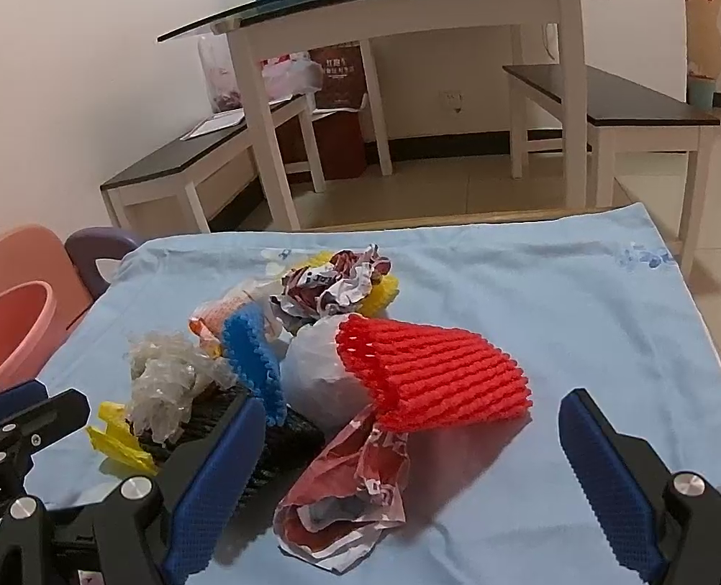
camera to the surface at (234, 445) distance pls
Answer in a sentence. The surface at (234, 445) sits 9.4 centimetres from the camera.
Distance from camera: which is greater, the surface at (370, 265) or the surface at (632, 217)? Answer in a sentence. As for the surface at (370, 265) and the surface at (632, 217), the farther away is the surface at (632, 217).
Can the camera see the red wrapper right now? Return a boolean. true
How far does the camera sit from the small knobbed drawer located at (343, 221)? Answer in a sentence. This image doesn't seem to have a small knobbed drawer in it.
